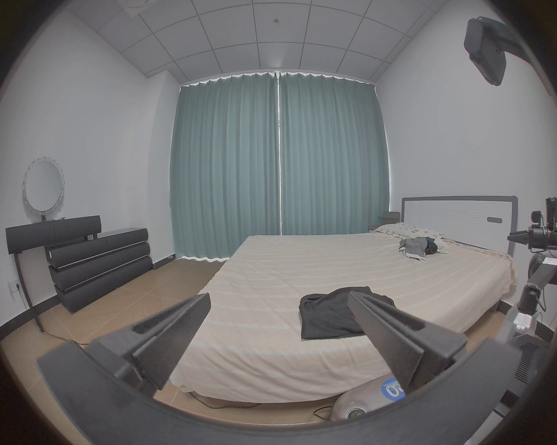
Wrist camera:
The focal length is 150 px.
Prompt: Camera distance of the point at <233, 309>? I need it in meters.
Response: 0.427 m or so.

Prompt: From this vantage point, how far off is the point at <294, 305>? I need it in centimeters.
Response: Its depth is about 46.1 cm.

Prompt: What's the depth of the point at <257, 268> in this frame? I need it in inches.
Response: The camera is 30.6 in from the point at <257, 268>.

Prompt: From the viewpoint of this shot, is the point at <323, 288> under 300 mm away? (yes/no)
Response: No.

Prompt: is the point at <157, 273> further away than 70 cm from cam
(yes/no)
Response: Yes.

